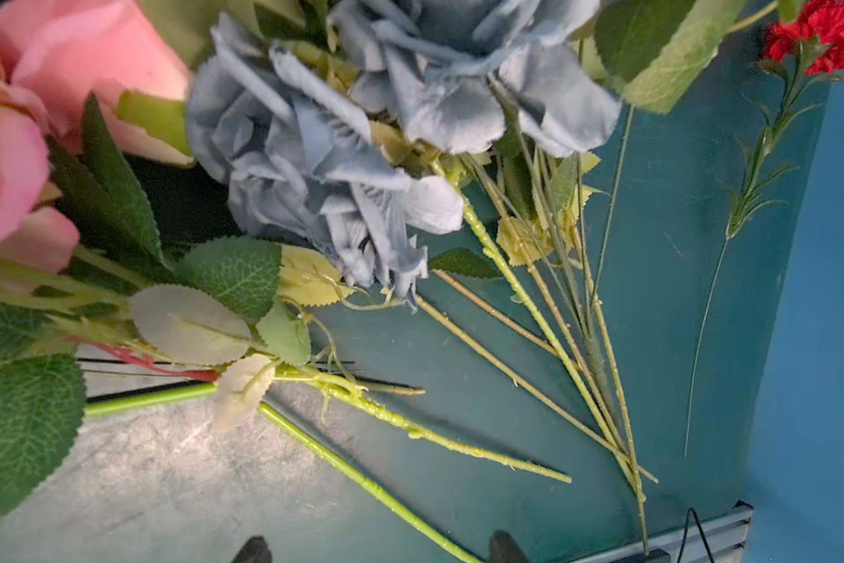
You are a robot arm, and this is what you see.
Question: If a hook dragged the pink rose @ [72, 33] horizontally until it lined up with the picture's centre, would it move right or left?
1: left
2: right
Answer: 2: right

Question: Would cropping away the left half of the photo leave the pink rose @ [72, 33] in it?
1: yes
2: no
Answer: 2: no

